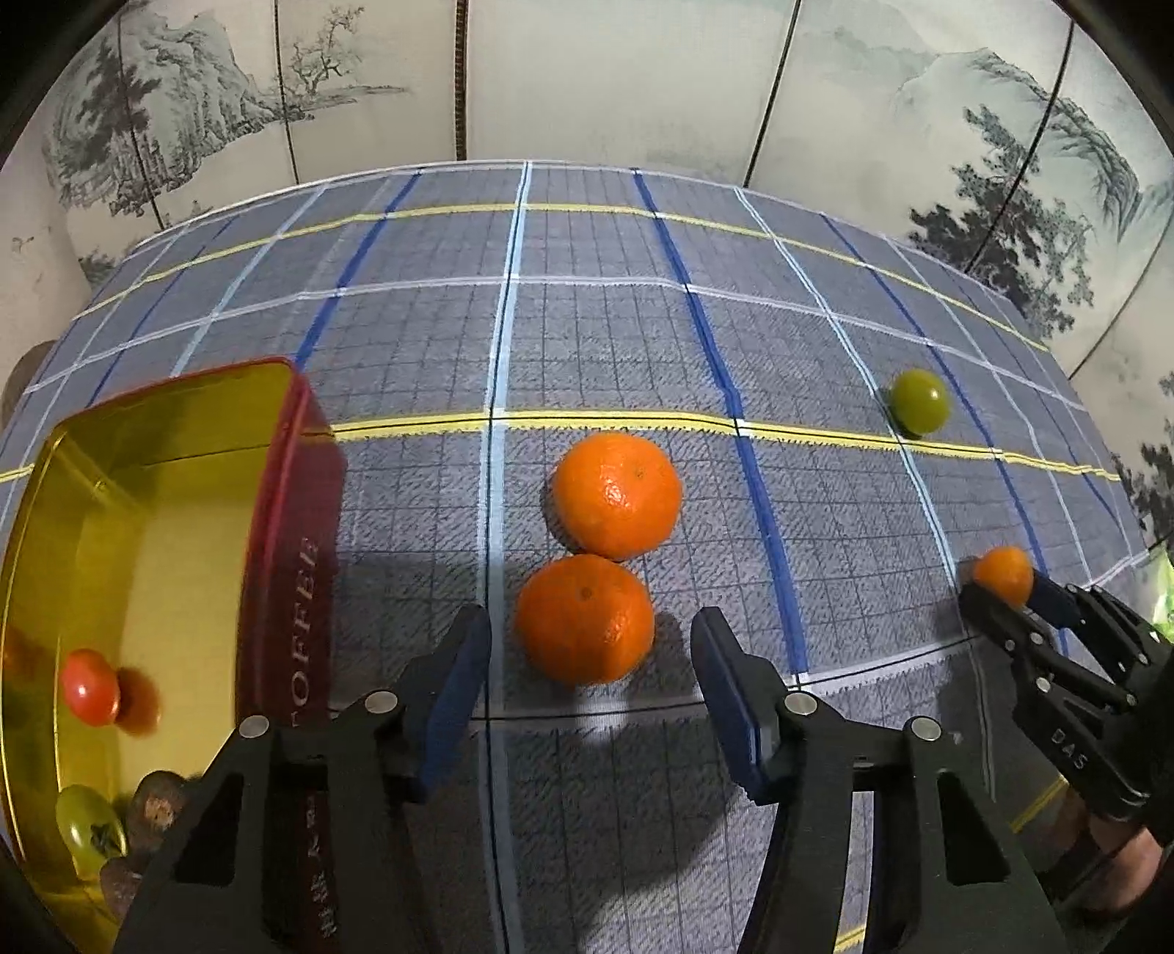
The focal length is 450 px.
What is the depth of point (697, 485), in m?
0.17
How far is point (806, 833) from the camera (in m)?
0.04
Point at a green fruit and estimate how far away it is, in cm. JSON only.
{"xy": [919, 402], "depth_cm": 18.6}
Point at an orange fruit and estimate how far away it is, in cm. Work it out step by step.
Pixel: (585, 624)
Edges: (525, 648), (646, 592)
Apparent size = √((646 − 525)² + (648 − 592)²) = 133 px
Physical size ≈ 3.6 cm
Depth = focal length × physical size ÷ apparent size = 450 × 3.6 ÷ 133 = 12.2 cm
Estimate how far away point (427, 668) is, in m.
0.08
